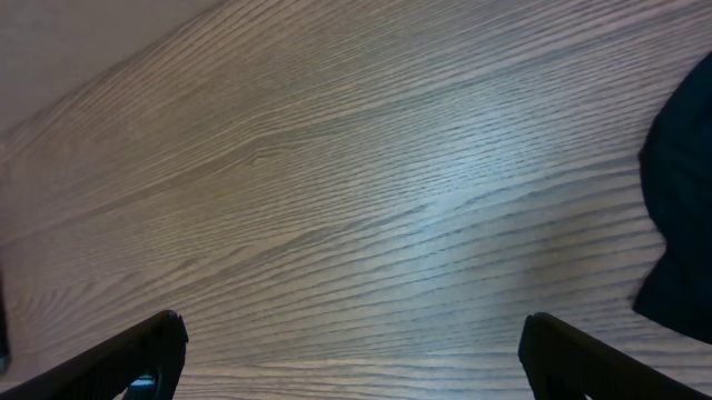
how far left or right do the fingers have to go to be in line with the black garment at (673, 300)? 20.6 centimetres right or so.
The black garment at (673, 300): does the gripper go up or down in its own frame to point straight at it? The gripper should go down.
